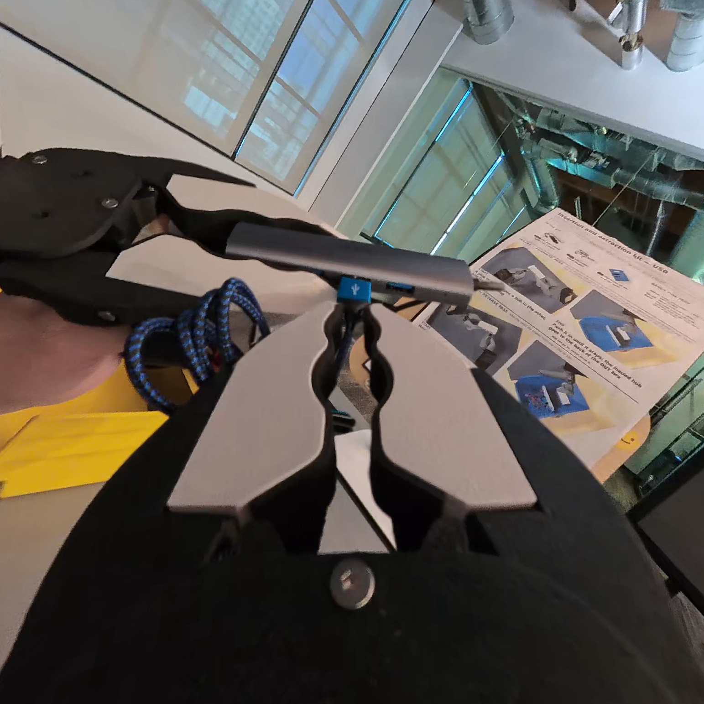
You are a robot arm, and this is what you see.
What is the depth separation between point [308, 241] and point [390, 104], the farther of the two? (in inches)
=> 116.0 in.
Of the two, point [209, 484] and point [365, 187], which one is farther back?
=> Point [365, 187].
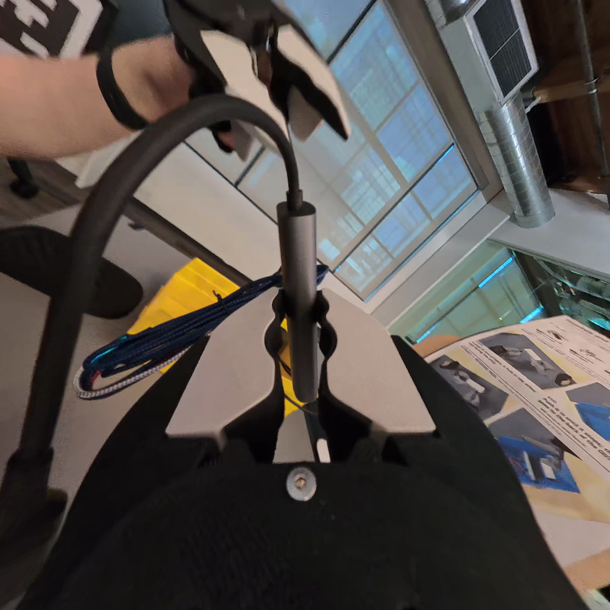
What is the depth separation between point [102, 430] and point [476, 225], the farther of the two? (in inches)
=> 116.8 in.
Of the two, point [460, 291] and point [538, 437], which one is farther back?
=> Point [460, 291].
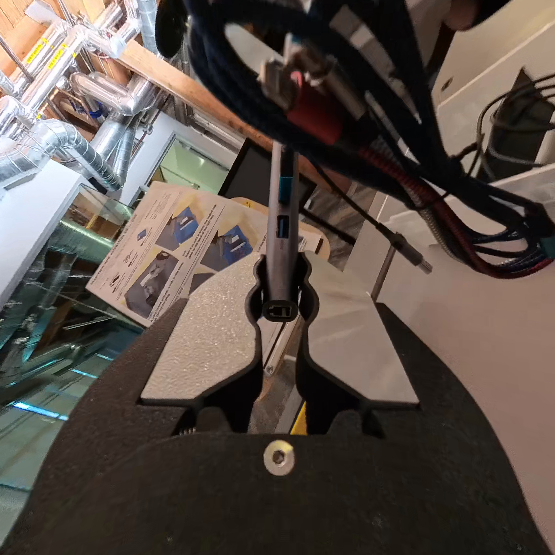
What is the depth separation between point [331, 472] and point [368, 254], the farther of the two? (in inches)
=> 21.9 in.
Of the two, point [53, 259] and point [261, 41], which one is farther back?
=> Point [261, 41].
